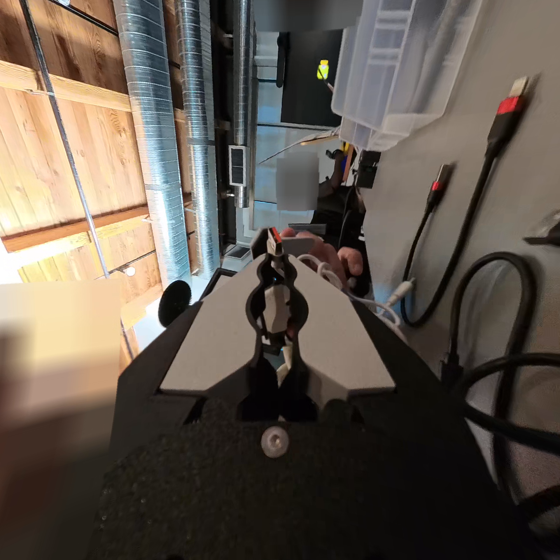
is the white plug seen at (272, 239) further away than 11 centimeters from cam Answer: Yes.
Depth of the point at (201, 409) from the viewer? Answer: Estimated at 6.1 centimeters.
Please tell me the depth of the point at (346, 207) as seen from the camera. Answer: About 156.4 centimeters from the camera.
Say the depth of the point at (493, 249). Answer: Somewhere near 11.2 centimeters.
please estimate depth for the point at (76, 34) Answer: Close to 219.6 centimeters.
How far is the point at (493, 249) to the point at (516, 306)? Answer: 3.3 centimeters
